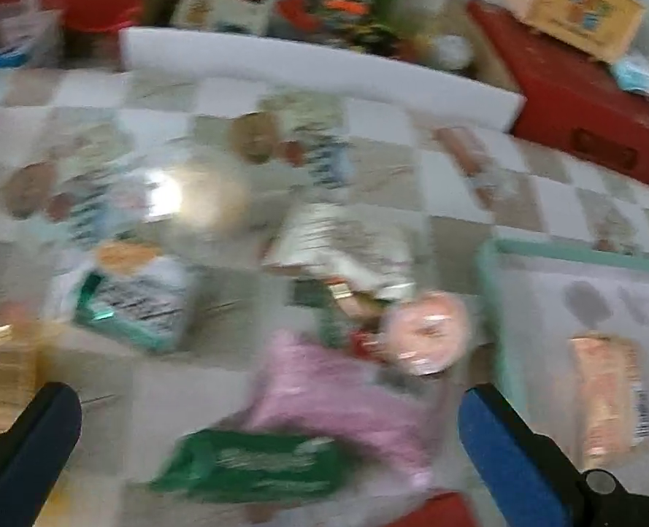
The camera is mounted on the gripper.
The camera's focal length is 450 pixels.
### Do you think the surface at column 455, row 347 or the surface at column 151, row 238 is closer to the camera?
surface at column 455, row 347

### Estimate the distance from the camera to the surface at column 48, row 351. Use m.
0.211

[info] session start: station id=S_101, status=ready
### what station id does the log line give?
the log line gives the station id as S_101.

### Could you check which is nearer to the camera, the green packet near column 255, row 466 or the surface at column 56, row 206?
green packet near column 255, row 466

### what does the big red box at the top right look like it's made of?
it looks like it's made of hard plastic or painted metal.

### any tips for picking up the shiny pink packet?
grip it gently, since its soft wrapper could crumple or tear if squeezed hard.

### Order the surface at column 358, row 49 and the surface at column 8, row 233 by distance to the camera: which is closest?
surface at column 8, row 233

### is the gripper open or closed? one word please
open

